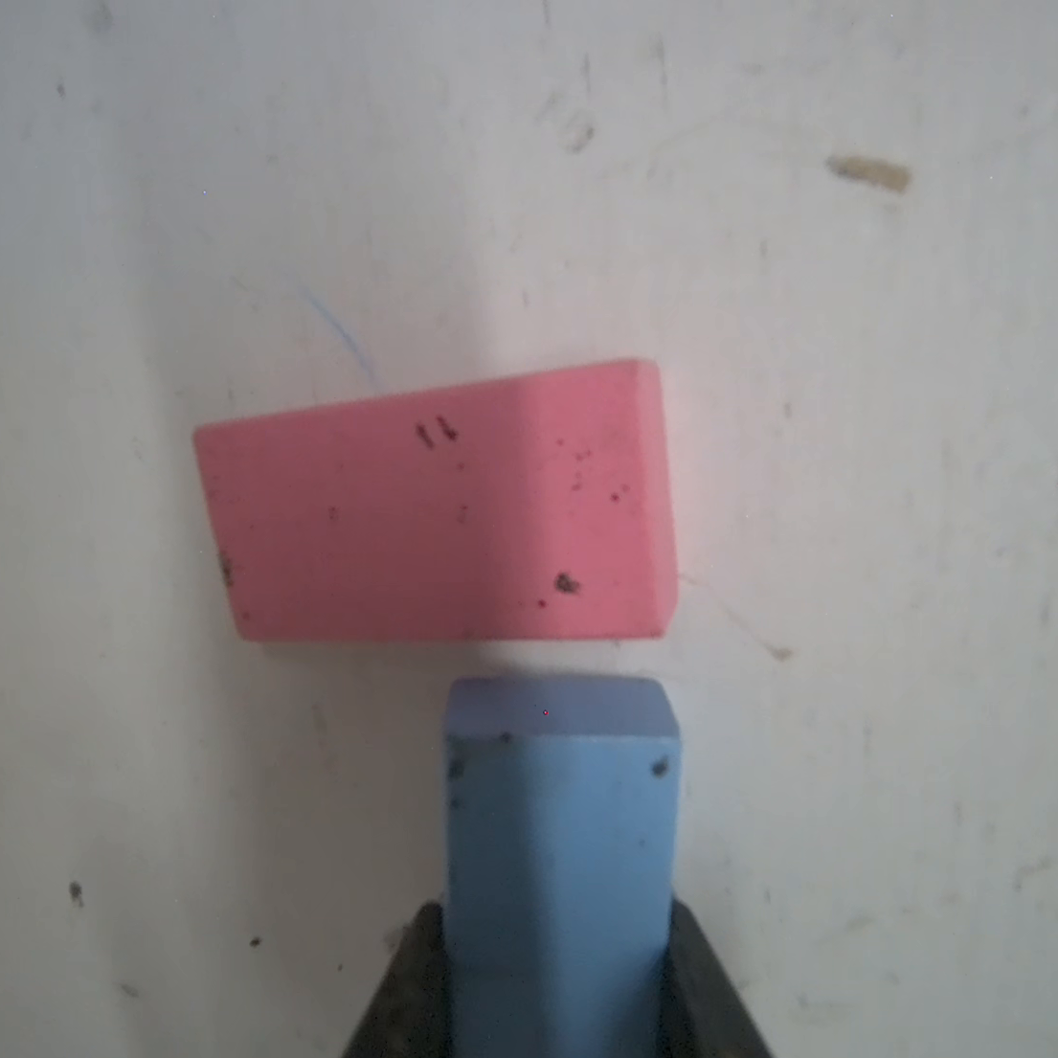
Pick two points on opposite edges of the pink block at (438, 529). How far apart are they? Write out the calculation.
Actual size ≈ 2.8 cm
Edges: (425, 390), (449, 640)
Size in the image = sqrt((449 - 425)^2 + (640 - 390)^2) = 251 px
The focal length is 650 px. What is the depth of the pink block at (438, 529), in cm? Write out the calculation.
Depth = focal length * actual size / size in the image = 650 * 2.8 / 251 = 7.3 cm
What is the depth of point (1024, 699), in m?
0.074
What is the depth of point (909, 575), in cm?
7.5
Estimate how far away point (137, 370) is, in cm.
10.3
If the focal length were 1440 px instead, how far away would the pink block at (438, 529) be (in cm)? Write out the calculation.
Depth = focal length * actual size / size in the image = 1440 * 2.8 / 251 = 16.1 cm
